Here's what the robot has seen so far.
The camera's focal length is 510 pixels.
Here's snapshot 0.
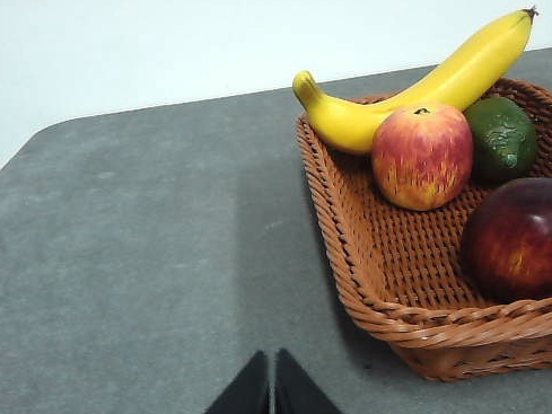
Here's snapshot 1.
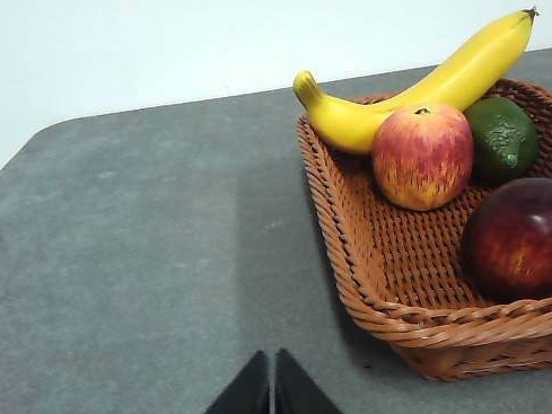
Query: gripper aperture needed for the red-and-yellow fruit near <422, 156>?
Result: Somewhere near 6.7 cm.
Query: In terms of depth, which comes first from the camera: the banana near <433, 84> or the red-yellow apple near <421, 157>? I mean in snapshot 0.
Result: The red-yellow apple is closest.
